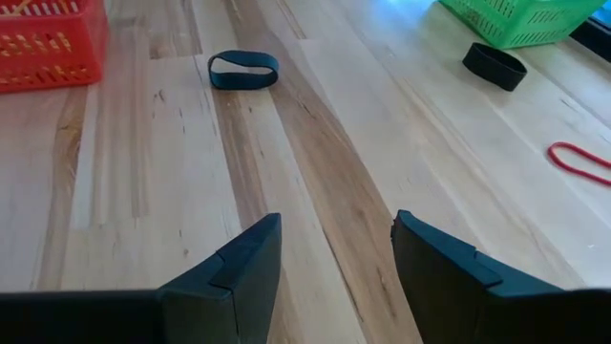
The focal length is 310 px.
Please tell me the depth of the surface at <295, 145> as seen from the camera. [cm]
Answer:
21.5 centimeters
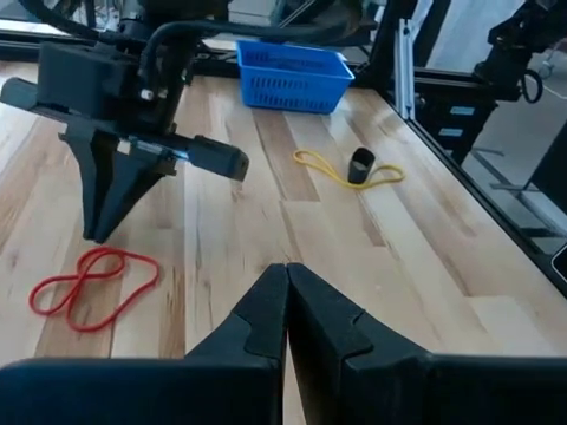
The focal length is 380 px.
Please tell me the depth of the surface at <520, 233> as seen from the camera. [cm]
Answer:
39.9 centimeters
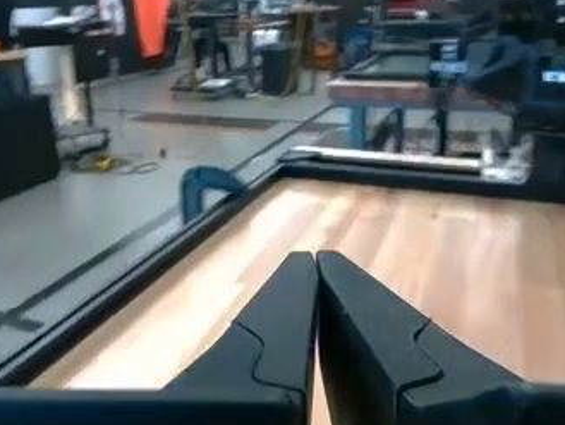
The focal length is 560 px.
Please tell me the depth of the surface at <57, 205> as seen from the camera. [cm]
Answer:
324.2 centimeters
